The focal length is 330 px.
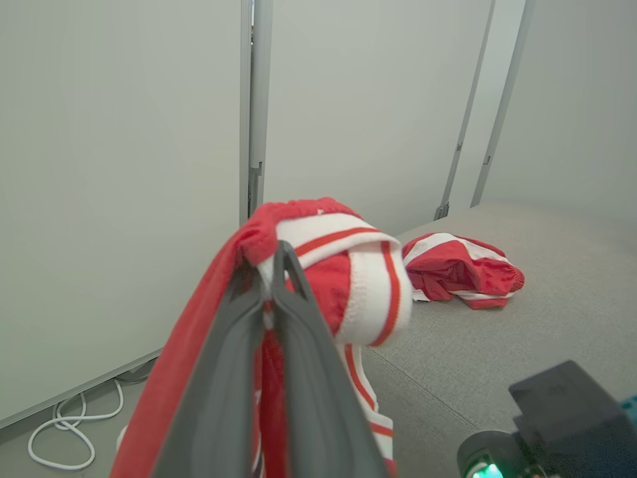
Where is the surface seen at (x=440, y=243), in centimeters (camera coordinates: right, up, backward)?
(19.1, -0.6, -54.2)

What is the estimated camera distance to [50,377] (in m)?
0.58

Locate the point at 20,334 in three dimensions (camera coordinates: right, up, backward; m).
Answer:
(-0.535, -0.175, -0.512)

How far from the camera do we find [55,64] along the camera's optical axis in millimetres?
422

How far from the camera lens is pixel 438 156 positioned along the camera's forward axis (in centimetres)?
135.2

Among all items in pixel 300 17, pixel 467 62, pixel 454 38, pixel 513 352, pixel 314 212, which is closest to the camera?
pixel 314 212

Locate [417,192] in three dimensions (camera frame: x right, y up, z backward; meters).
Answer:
(0.389, 0.186, -1.349)

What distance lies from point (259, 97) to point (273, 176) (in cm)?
19.3

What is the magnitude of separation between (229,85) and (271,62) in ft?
0.39

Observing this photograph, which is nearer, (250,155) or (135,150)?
(135,150)

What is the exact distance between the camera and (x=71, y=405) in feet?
2.17

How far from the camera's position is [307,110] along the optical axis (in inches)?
31.72

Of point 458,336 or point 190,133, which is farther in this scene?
point 190,133

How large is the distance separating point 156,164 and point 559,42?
1.33 m

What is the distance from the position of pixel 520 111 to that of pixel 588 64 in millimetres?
228

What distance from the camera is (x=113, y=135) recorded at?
51.6 cm

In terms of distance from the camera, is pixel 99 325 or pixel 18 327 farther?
pixel 99 325

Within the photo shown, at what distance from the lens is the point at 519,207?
1166mm

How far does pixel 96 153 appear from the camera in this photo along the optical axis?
1.664ft

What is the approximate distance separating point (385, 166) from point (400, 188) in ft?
0.51

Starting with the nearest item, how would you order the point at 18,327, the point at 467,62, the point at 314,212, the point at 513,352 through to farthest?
the point at 314,212 → the point at 513,352 → the point at 18,327 → the point at 467,62

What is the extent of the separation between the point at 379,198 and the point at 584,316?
2.338 feet

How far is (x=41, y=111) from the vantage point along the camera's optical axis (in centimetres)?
43.0
